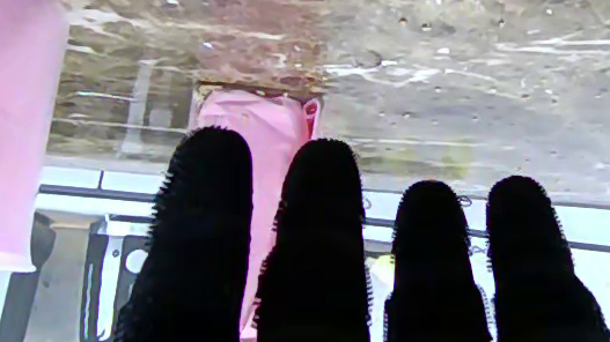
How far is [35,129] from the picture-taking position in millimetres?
198

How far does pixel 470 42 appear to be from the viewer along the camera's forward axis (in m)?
0.209

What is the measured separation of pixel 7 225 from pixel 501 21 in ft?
0.486

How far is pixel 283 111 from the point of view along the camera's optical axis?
0.942 feet

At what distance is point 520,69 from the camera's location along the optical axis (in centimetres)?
23.1

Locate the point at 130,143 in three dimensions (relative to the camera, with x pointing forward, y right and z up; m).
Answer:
(0.435, -0.105, 0.019)

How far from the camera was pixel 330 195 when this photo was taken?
10.9cm

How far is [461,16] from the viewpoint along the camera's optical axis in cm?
18.9

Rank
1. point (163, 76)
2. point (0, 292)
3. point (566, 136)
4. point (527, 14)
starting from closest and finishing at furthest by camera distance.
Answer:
point (527, 14), point (163, 76), point (566, 136), point (0, 292)

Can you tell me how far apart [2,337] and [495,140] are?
45.4 cm

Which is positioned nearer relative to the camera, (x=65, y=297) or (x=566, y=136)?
(x=566, y=136)

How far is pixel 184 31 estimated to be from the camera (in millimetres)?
227

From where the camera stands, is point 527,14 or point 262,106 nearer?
point 527,14

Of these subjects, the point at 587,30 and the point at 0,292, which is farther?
the point at 0,292

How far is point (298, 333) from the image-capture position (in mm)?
91

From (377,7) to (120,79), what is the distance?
143mm

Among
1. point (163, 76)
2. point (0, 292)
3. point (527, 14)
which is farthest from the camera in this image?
point (0, 292)

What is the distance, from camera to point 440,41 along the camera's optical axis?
21.0cm

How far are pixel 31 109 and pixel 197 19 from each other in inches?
2.13

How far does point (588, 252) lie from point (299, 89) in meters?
0.610

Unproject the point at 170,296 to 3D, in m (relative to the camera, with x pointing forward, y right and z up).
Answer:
(0.095, -0.017, -0.016)

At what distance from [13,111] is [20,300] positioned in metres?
0.468

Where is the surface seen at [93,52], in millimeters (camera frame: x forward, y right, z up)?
(260, -77, 46)
